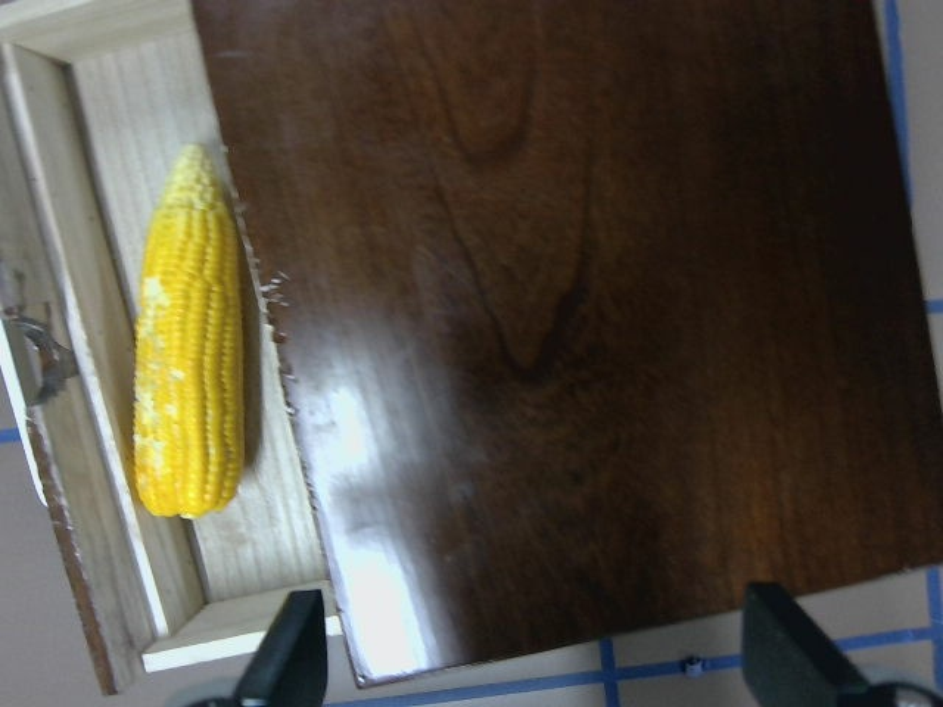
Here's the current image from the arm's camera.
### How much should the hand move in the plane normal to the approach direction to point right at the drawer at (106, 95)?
Left: 0.215 m; up: 0.175 m

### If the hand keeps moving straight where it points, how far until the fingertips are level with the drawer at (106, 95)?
Approximately 0.230 m

